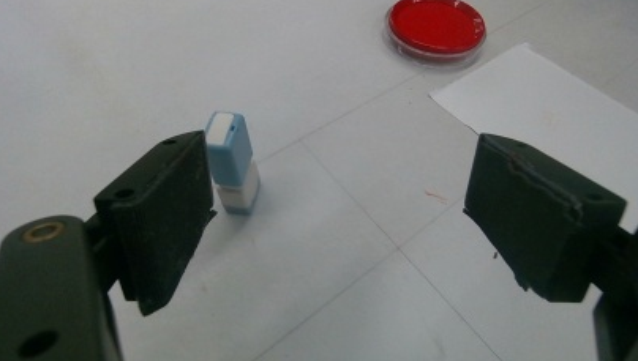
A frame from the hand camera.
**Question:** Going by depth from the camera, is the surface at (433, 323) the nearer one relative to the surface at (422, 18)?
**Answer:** yes

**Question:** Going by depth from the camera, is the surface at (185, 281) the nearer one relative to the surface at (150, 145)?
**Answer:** yes

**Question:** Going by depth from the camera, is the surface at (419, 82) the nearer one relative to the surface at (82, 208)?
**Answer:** no

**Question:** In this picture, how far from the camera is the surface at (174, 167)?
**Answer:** about 82 mm

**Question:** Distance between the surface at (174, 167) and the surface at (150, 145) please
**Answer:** about 151 mm

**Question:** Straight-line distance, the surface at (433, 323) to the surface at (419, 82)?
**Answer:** about 169 mm

